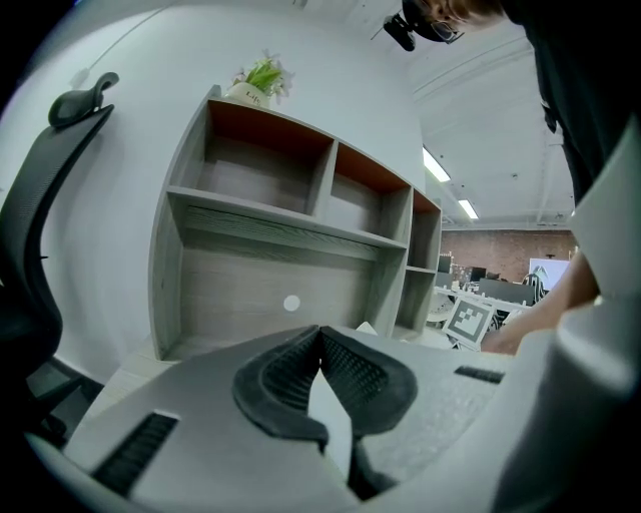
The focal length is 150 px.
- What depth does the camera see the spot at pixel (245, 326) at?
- Looks like 0.378 m.
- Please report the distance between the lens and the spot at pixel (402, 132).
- The camera is 0.641 m from the spot at pixel (402, 132).
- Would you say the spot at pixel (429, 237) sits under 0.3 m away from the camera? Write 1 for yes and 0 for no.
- 0
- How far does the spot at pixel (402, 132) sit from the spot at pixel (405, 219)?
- I get 0.608 m.
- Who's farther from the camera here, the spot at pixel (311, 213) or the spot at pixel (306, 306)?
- The spot at pixel (306, 306) is the more distant one.
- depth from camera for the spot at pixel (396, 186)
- It's 0.480 m away.
